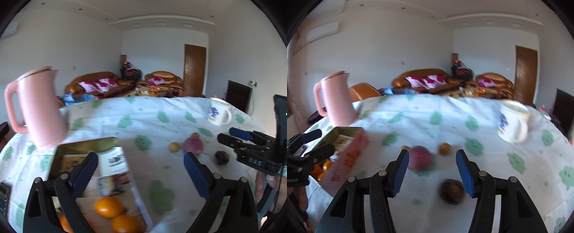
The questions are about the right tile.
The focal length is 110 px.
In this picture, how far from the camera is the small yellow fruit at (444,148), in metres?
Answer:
0.227 metres
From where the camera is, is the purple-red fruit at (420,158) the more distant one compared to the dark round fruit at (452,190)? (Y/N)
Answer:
Y
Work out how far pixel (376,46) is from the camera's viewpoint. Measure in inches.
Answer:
74.5 inches
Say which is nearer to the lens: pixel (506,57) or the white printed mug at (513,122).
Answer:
the white printed mug at (513,122)
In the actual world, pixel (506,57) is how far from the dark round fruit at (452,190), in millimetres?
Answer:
4335 millimetres
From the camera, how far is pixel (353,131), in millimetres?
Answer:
273 millimetres
